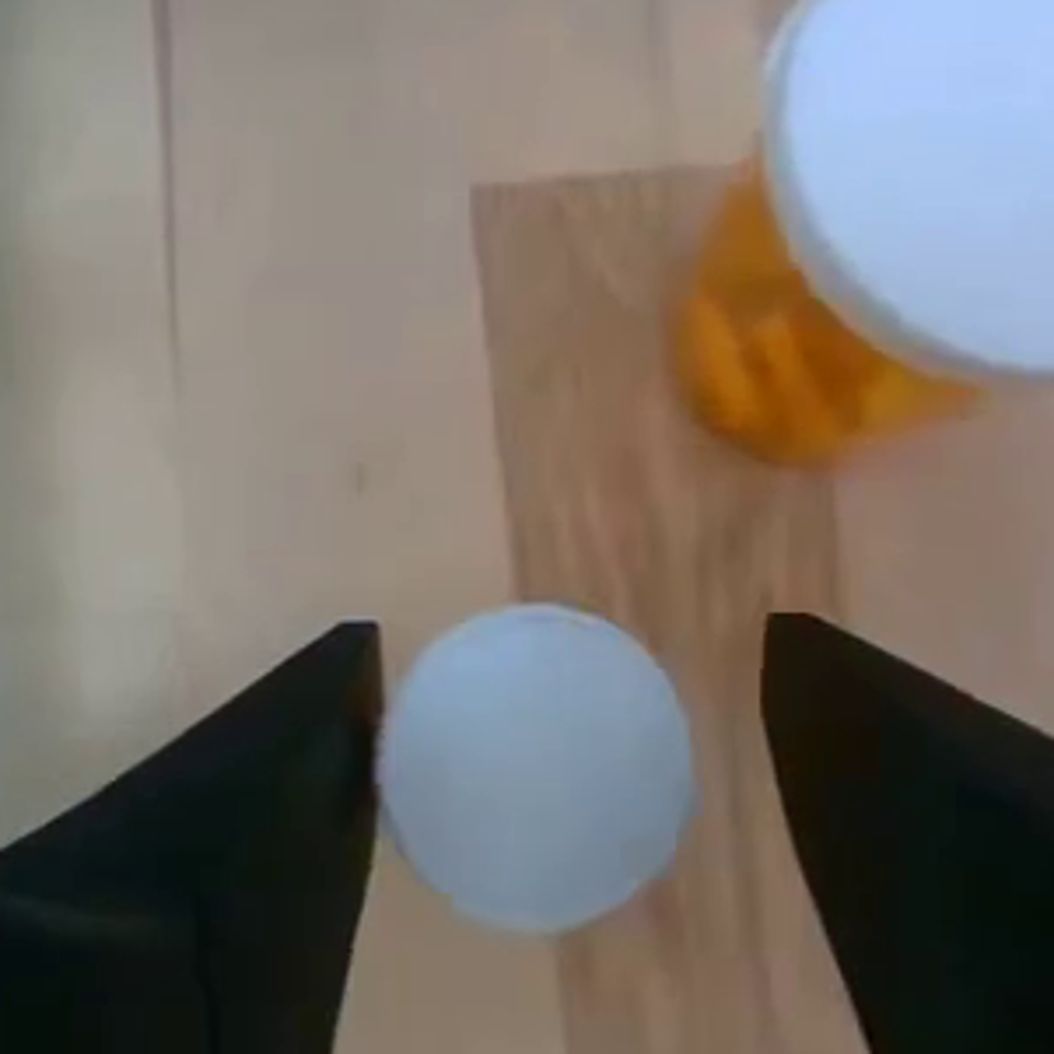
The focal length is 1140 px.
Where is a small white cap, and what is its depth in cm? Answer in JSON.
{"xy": [534, 772], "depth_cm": 8.8}
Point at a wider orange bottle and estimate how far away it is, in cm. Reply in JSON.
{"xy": [1024, 141], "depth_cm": 9.8}
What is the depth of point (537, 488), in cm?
15.9
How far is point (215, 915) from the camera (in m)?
0.061
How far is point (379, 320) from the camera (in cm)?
16.2
